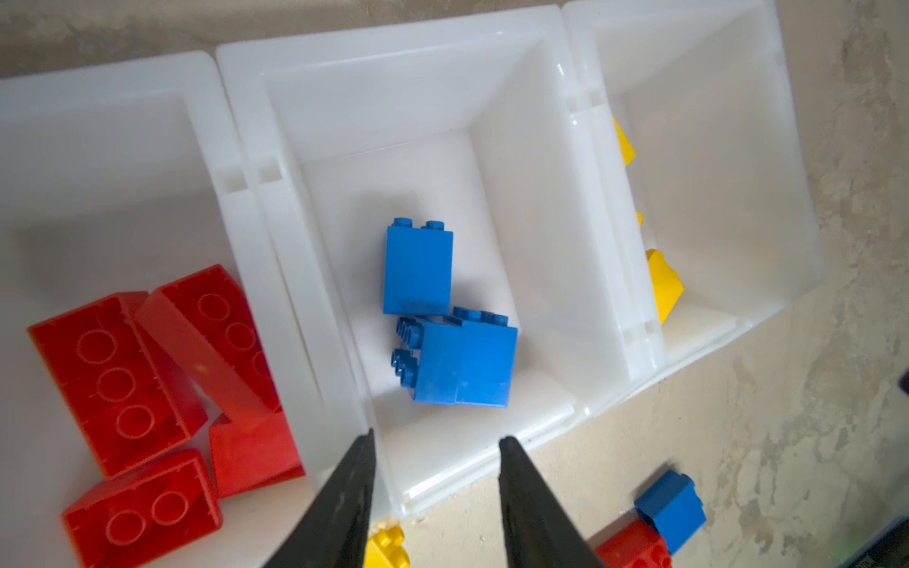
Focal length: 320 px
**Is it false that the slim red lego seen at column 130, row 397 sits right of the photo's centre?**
yes

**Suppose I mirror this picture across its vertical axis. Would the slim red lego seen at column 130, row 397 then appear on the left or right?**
right

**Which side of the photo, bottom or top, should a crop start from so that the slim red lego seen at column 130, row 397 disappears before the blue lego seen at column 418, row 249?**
bottom

